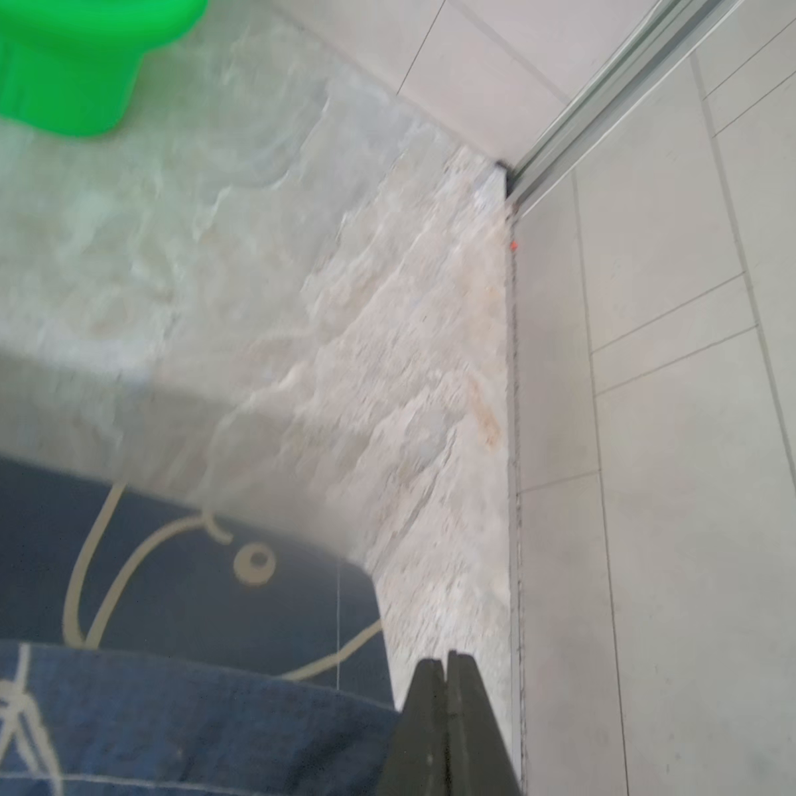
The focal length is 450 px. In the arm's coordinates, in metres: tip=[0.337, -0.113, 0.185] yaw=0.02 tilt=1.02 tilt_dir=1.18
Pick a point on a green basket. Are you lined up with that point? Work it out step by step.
Green basket: pixel (40, 62)
Going straight down, the gripper lands at: (264, 649)
Gap right in the image ≈ -0.146 m
Gap up in the image ≈ 0.217 m
Image right, in the arm's axes = (cos(yaw), sin(yaw)) = (cos(0.02), sin(0.02)) = (1.000, 0.020)
Image up, in the arm's axes = (-sin(yaw), cos(yaw)) = (-0.020, 1.000)
Move = gap right * image right + gap up * image up = -0.146 * (1.000, 0.020) + 0.217 * (-0.020, 1.000) = (-0.150, 0.214) m
New position = tip + move = (0.337, -0.113) + (-0.150, 0.214) = (0.187, 0.101) m
Length of the move = sqrt((-0.150)^2 + 0.214^2) = 0.261 m
Lined up (within 0.02 m)? 0.261 >= 0.02, so no
